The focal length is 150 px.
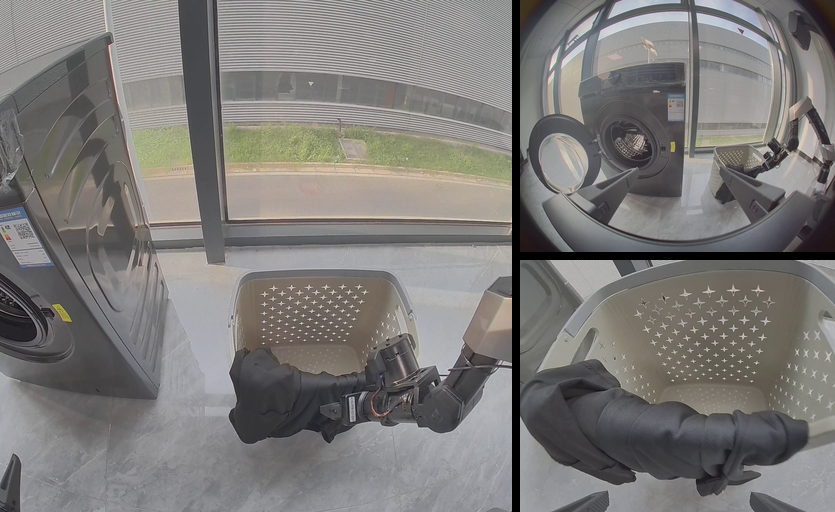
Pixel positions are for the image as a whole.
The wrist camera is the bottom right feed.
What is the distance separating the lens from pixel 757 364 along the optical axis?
13.96 inches

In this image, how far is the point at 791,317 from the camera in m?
0.220

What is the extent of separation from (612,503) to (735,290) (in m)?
0.617

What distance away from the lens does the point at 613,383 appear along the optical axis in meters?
0.195

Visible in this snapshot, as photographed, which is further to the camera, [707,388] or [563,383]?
[707,388]

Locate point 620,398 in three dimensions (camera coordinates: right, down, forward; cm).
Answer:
(-5.5, 1.1, 14.1)

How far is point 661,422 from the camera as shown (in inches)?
4.34

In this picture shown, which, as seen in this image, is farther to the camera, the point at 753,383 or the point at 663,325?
the point at 753,383

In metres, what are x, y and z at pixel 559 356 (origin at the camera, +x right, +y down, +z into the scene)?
(-0.175, -0.052, 0.196)

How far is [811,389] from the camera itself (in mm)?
188

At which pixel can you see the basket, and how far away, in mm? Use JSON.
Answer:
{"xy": [722, 398], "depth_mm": 452}

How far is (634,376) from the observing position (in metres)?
0.374

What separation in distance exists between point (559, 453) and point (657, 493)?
327mm

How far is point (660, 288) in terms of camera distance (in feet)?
0.839

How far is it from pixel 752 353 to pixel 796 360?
0.356ft

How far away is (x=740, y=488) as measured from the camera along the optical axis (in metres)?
0.309

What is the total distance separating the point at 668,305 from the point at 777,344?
226 millimetres

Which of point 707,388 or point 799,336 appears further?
point 707,388
